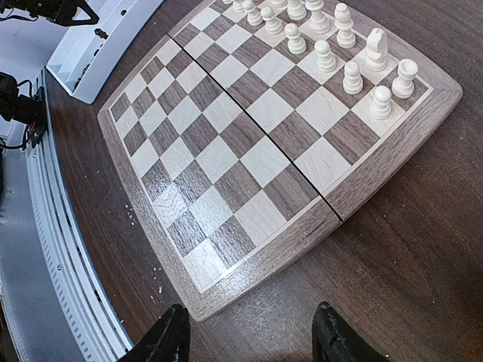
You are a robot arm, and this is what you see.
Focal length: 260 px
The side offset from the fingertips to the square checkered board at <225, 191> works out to 18 millimeters left.
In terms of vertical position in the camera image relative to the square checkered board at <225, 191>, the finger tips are further down.
